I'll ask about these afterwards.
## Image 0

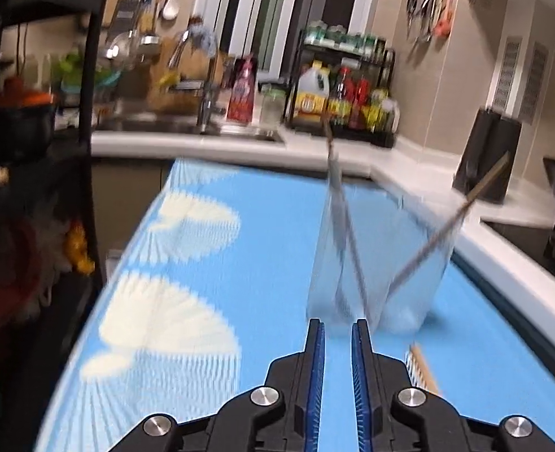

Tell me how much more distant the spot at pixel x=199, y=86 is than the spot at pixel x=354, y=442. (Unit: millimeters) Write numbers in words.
nine hundred forty-nine millimetres
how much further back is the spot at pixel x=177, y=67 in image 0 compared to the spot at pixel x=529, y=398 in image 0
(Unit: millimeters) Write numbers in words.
eight hundred twenty-seven millimetres
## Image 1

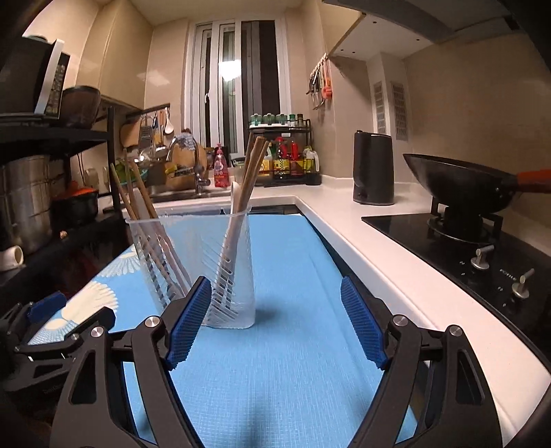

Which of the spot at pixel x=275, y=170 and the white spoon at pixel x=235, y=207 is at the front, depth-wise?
the white spoon at pixel x=235, y=207
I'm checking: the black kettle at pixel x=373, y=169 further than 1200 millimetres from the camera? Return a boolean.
false
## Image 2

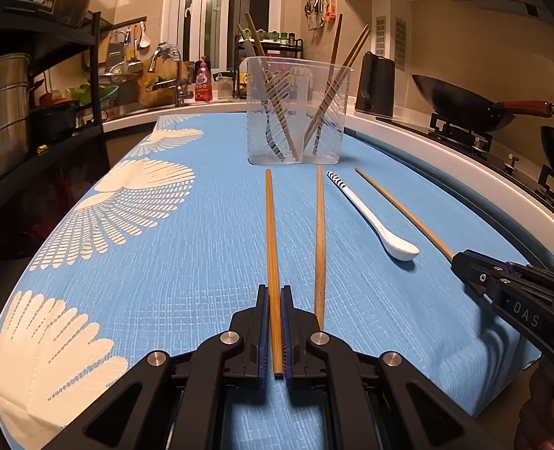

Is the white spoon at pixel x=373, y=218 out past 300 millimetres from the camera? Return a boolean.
false
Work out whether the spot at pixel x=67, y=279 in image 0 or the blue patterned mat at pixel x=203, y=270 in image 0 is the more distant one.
the spot at pixel x=67, y=279 in image 0
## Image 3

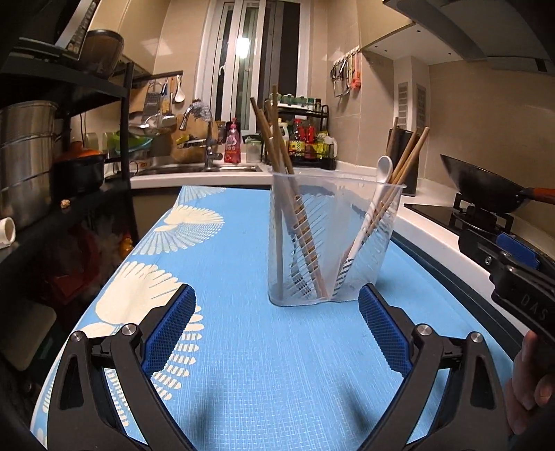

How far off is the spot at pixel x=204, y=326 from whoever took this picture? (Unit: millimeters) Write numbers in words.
one hundred ninety-eight millimetres
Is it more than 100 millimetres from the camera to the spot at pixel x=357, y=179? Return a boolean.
true
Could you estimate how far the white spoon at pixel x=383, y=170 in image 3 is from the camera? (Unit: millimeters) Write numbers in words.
two hundred twenty-eight millimetres
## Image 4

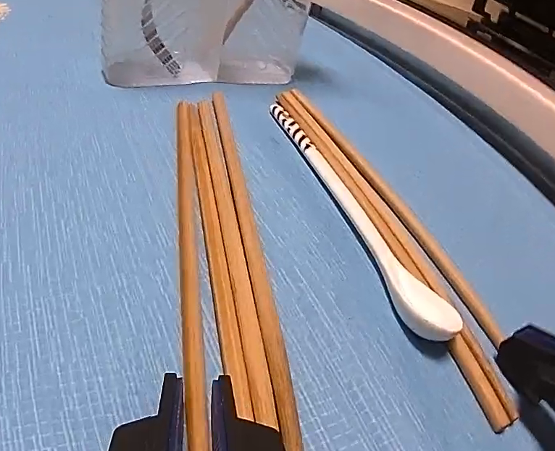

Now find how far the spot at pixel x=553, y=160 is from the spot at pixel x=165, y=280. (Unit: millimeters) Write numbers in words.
three hundred twenty-eight millimetres
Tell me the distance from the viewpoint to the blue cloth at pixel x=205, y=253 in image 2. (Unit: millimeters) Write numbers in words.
one hundred fifty-nine millimetres
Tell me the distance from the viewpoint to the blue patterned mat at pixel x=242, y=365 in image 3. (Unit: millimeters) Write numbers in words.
one hundred sixty-one millimetres
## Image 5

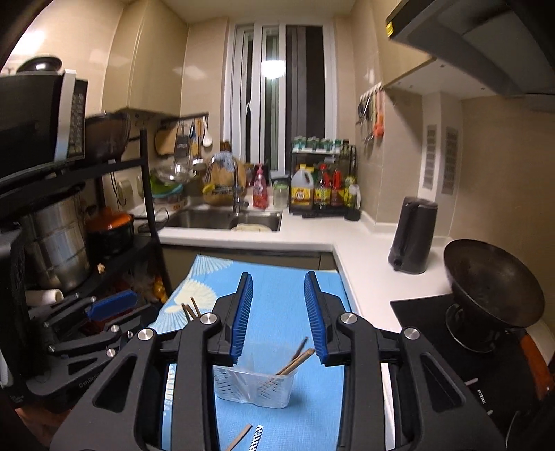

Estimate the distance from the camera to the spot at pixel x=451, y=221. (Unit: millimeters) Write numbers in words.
seven hundred forty-nine millimetres
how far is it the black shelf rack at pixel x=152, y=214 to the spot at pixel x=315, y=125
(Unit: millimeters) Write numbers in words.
one thousand one hundred twenty-two millimetres
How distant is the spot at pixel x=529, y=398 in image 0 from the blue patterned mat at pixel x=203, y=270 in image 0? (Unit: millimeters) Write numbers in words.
four hundred eighteen millimetres
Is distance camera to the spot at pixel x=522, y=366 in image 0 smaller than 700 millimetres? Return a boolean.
true
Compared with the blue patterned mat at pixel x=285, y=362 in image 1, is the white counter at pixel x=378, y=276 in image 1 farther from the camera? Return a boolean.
true
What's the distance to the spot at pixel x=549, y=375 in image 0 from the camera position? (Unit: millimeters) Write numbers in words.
three hundred millimetres
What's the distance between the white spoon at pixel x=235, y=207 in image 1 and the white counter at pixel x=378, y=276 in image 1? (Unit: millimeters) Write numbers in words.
two hundred four millimetres
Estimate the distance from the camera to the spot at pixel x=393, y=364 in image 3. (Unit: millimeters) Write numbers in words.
sixty-five millimetres
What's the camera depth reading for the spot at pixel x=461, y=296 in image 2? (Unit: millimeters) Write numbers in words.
one hundred twenty-five millimetres
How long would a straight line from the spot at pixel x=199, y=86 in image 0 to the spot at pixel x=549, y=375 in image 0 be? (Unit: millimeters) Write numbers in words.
one thousand two hundred eighty-one millimetres
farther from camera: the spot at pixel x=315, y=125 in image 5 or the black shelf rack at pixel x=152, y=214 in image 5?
the spot at pixel x=315, y=125 in image 5
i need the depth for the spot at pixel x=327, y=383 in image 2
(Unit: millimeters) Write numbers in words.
sixty-three millimetres
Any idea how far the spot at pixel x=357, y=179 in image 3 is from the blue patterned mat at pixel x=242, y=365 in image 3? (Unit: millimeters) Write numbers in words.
two hundred five millimetres
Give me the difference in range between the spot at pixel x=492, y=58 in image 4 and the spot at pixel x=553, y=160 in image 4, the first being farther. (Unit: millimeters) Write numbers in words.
sixty-five millimetres
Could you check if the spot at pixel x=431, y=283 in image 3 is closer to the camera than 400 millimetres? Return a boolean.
true
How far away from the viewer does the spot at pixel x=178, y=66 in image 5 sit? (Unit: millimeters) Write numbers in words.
one thousand thirty-one millimetres
